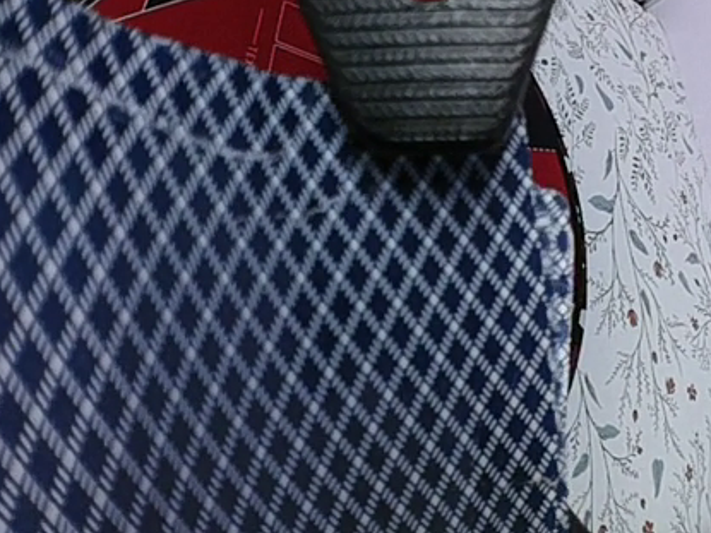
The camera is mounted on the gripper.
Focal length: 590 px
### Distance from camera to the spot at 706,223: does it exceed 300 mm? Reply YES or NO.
YES.

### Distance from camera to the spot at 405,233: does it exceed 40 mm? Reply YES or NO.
YES.

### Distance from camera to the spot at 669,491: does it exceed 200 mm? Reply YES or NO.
YES.

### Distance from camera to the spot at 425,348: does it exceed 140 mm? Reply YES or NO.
NO.

